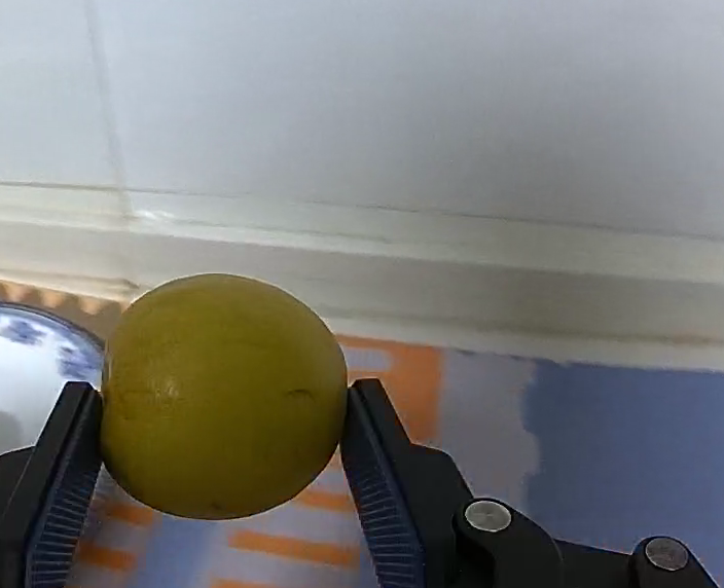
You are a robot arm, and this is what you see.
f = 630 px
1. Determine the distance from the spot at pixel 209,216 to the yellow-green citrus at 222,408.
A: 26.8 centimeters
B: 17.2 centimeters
A
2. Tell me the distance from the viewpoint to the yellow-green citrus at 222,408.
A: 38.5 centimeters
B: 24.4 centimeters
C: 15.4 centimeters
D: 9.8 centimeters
D
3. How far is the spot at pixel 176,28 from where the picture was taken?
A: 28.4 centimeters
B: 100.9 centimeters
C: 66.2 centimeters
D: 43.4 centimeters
A
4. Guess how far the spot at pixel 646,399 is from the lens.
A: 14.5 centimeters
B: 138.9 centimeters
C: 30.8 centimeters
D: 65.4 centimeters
C
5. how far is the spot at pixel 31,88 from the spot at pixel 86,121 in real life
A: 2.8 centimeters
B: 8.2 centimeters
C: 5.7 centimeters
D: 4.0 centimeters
D
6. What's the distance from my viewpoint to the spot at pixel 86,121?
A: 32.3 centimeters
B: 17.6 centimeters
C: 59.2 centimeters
A
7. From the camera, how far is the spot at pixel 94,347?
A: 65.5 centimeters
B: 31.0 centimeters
B
